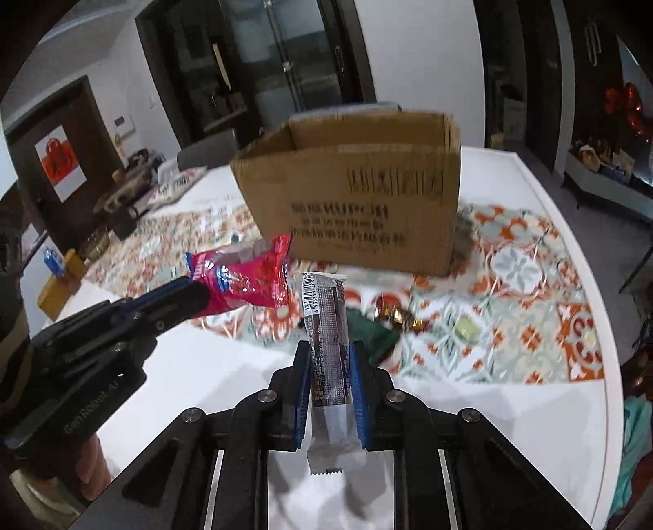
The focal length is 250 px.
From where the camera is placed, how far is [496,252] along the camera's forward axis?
10.65 inches

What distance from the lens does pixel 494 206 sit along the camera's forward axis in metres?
0.330

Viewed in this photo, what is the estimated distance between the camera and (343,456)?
0.324ft

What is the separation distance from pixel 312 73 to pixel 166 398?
1.618 meters

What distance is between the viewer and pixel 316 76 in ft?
3.644

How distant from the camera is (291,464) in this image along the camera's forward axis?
0.171 meters

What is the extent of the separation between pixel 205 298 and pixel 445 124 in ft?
0.987

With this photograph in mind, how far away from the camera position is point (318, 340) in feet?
0.368

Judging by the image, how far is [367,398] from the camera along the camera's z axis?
7.6cm

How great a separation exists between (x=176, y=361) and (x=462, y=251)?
0.388 metres

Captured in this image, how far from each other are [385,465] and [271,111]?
5.937ft

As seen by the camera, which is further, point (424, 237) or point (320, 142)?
point (320, 142)

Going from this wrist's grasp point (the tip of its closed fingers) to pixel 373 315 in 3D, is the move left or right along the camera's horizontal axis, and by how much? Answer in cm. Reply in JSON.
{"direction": "right", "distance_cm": 4.3}

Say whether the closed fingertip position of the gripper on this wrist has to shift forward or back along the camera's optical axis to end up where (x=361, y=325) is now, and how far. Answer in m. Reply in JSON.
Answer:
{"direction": "forward", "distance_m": 0.112}

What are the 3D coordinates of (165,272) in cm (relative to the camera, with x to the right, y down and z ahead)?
(-31.5, -1.6, 40.6)

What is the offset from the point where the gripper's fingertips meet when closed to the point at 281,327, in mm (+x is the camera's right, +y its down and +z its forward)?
(-55, 14, 139)

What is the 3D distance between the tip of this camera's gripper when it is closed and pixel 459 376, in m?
0.137

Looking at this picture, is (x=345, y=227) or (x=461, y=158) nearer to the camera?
(x=345, y=227)

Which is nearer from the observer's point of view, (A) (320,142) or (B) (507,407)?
(B) (507,407)

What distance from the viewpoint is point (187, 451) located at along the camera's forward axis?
0.047 meters

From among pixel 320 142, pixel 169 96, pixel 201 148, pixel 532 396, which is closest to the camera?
pixel 532 396

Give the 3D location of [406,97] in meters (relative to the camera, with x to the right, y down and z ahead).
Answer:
(0.396, -0.951, 1.006)

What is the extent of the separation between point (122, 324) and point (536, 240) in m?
0.432

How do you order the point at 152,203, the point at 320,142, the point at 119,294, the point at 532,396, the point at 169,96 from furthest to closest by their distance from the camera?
the point at 169,96
the point at 152,203
the point at 119,294
the point at 320,142
the point at 532,396

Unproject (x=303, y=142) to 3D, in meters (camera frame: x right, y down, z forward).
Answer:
(-0.040, -0.208, 0.336)

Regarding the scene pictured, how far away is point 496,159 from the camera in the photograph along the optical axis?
446 mm

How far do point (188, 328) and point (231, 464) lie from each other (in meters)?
0.302
